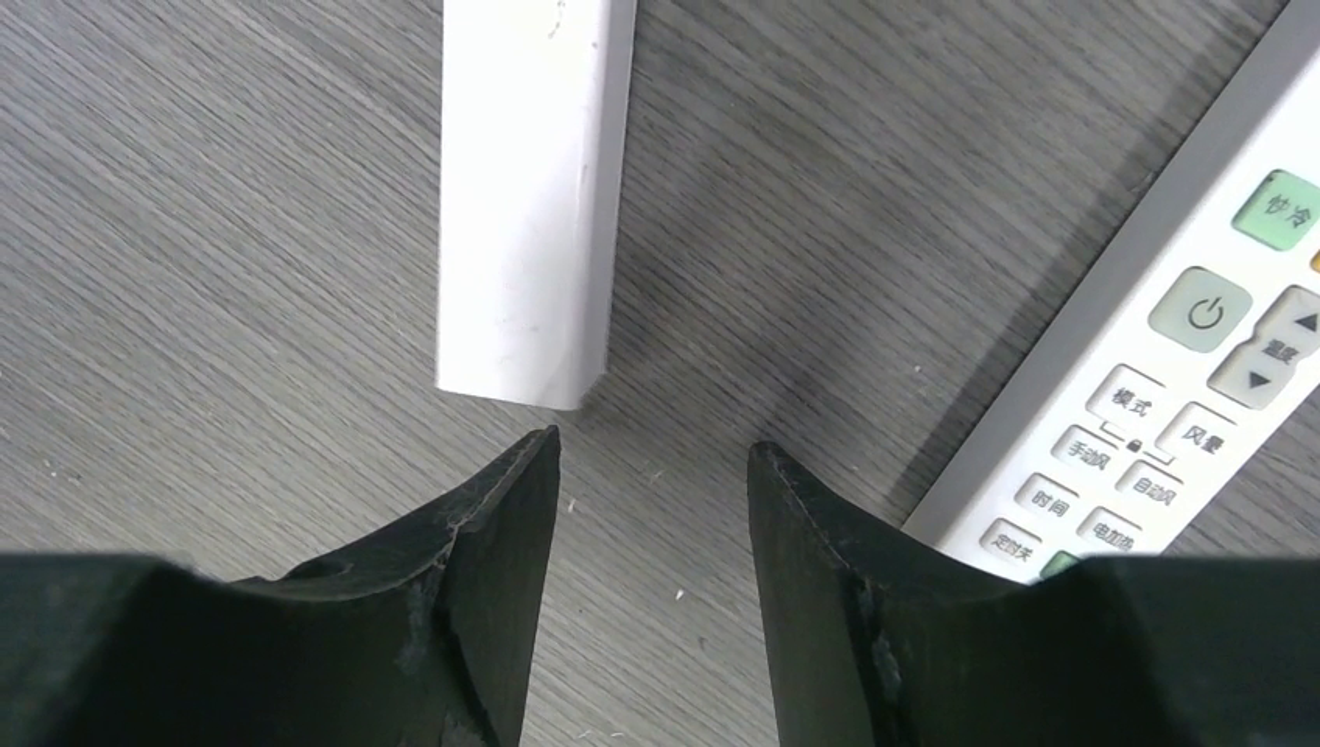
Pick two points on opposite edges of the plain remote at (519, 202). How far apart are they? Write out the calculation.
Actual span ≈ 3.2 cm
Edge pixels: (441, 199), (619, 206)
Span in pixels = sqrt((619 - 441)^2 + (206 - 199)^2) = 178 px
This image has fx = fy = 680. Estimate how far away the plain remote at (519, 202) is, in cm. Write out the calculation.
Distance = focal length * actual span / span in pixels = 680 * 3.2 / 178 = 12.2 cm
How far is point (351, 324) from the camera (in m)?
0.16
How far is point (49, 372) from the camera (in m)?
0.18
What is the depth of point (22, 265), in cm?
17.0
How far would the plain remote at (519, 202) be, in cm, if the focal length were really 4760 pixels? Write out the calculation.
Distance = focal length * actual span / span in pixels = 4760 * 3.2 / 178 = 85.6 cm
